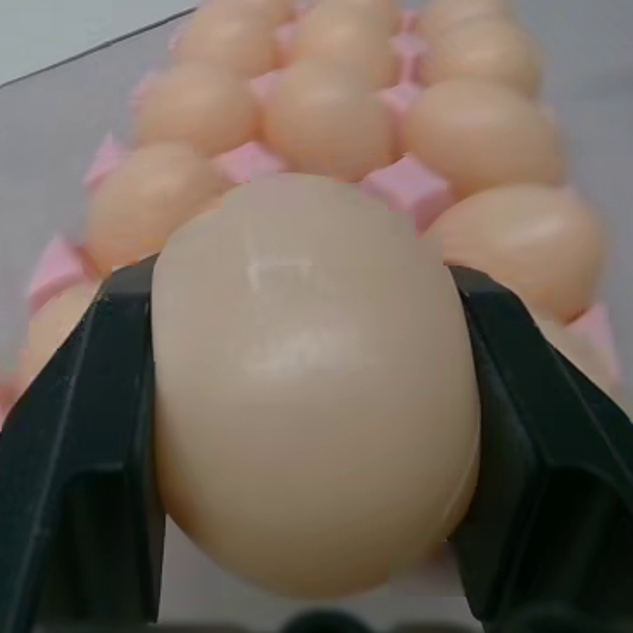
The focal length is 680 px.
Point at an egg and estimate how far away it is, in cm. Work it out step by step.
Location: (316, 428)
Edges: (157, 390), (474, 381)
Span in pixels = √((474 - 157)² + (390 - 381)²) = 317 px
Actual span ≈ 3.2 cm
Distance from the camera = focal length × actual span / span in pixels = 680 × 3.2 / 317 = 6.9 cm
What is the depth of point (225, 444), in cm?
6.5
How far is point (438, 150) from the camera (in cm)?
18.1
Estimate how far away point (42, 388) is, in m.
0.068
